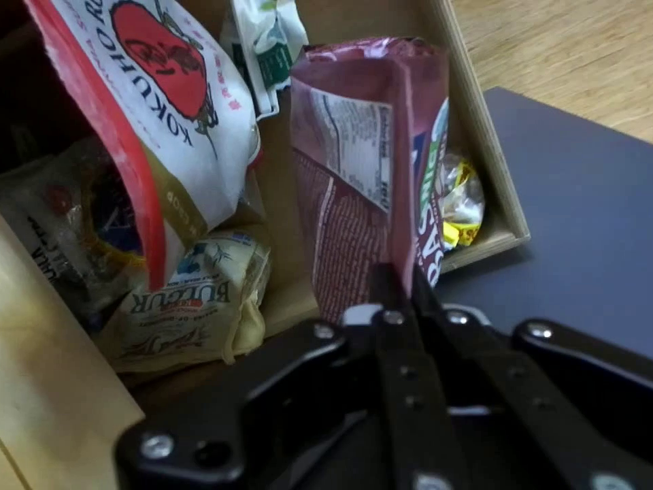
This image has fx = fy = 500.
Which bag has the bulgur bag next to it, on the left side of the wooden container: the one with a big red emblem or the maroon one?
The bag with the big red emblem is right next to the bulgur bag.

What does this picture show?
A black gripper reaches toward a maroon package above an open wooden drawer or box holding several bags of food.

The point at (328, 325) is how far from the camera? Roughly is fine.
Around 124 millimetres.

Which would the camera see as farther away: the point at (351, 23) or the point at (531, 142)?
The point at (531, 142).

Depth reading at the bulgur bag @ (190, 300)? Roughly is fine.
Around 418 millimetres.

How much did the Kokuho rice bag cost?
The photo doesn't show a price, so I can't tell.

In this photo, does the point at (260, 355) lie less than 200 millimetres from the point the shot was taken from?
Yep.

